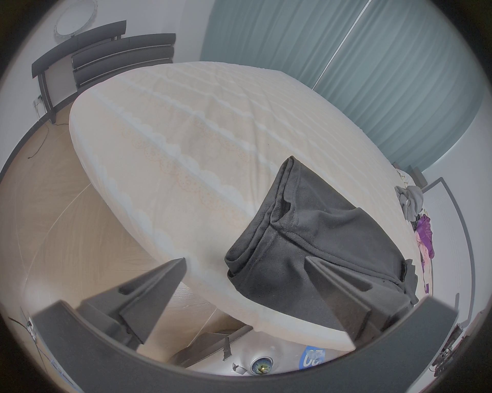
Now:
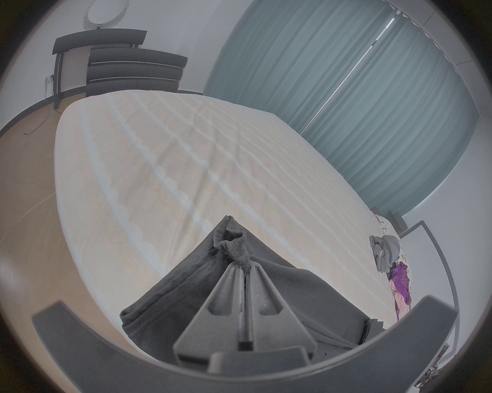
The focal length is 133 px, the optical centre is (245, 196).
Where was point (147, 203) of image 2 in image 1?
[213, 151]
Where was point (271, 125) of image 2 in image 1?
[285, 81]
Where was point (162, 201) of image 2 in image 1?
[227, 147]
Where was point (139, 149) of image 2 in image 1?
[181, 108]
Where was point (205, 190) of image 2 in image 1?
[260, 137]
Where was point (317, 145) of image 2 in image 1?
[331, 99]
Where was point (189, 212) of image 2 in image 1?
[255, 155]
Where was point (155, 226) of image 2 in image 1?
[229, 169]
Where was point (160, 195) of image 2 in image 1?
[222, 143]
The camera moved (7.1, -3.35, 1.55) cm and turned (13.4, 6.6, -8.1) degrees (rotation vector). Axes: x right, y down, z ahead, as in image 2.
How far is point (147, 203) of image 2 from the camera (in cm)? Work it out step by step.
Match in image 1: (213, 151)
Lens distortion: too large to triangulate
Depth: about 14.3 cm
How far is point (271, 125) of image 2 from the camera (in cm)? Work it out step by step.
Match in image 1: (285, 81)
Lens distortion: too large to triangulate
Depth: about 74.0 cm
